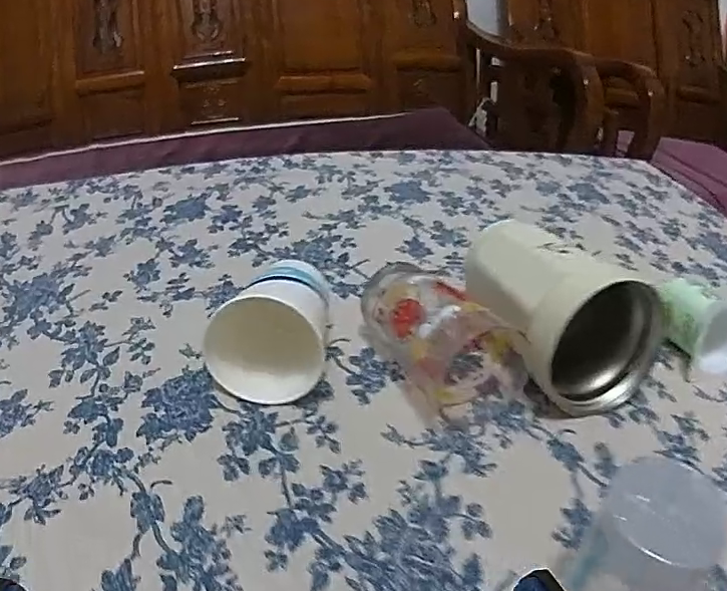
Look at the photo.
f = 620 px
the surface at <193, 22> distance from the carved wooden bench at pixel <175, 30> - 1.6 inches
depth of the carved wooden bench at pixel <175, 30> - 49.4 inches
distance from camera to the surface at <19, 51> - 46.6 inches
the surface at <236, 45> depth estimate - 51.0 inches
